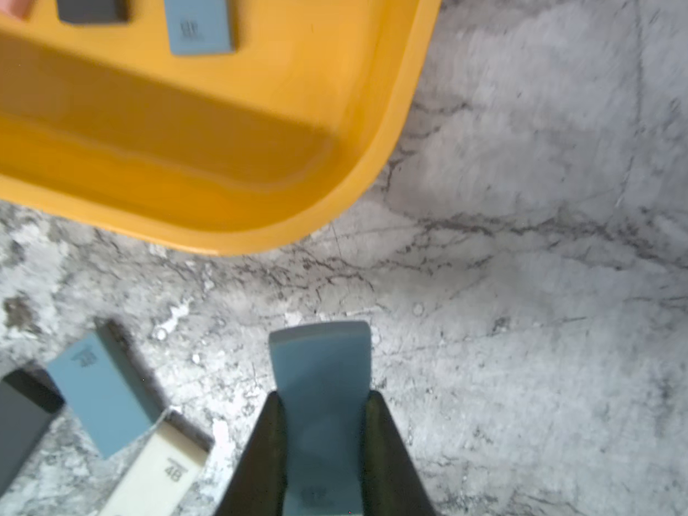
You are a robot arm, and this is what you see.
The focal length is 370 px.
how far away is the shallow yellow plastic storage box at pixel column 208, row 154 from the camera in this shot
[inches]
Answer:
The depth is 6 inches.
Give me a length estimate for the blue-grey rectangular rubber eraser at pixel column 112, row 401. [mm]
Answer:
Maybe 44 millimetres.
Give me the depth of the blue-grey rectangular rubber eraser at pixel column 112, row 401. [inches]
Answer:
Around 6 inches.
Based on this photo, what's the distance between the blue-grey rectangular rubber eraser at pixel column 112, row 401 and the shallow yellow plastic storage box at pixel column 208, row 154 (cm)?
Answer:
About 10 centimetres.
